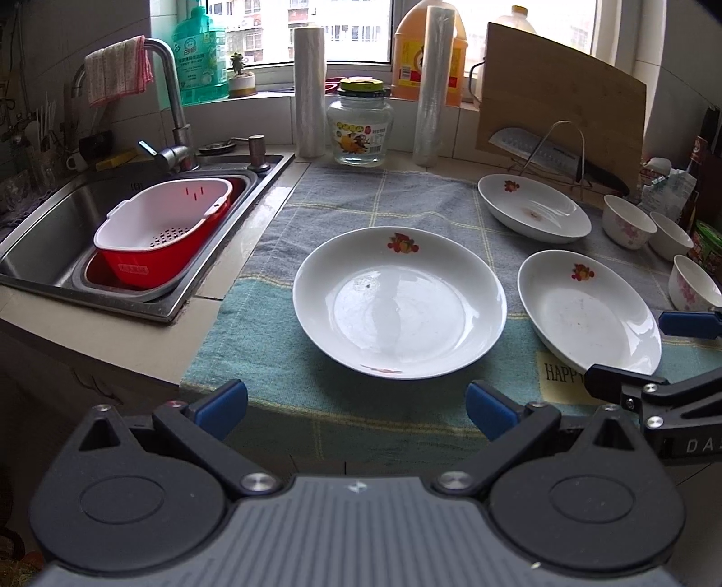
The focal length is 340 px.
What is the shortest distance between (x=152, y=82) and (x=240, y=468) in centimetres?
84.2

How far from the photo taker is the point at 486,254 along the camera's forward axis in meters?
0.38

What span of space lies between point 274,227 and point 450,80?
0.44 meters

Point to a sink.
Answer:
(50, 235)

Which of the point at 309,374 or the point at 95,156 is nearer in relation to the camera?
the point at 309,374

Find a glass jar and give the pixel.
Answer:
(360, 129)

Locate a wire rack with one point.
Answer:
[555,156]

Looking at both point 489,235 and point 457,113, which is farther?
point 457,113

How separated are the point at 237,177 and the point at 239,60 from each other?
30.7cm

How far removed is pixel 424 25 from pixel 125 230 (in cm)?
63.1

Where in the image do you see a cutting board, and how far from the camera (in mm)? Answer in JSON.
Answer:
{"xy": [564, 113], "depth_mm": 446}

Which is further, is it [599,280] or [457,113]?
[457,113]

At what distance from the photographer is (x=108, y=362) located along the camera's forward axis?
0.25m

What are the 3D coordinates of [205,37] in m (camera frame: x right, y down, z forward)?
(-0.325, -0.573, 0.502)

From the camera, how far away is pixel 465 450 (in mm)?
224

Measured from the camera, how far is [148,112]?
59.5 centimetres

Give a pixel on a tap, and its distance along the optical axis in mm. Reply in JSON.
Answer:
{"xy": [174, 104], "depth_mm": 471}

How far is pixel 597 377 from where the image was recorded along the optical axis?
138 mm

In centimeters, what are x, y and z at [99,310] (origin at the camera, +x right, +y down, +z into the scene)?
(-28.7, 0.9, 29.5)

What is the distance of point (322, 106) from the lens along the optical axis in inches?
20.83

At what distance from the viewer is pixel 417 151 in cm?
56.3

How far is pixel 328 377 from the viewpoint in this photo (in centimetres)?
25.2
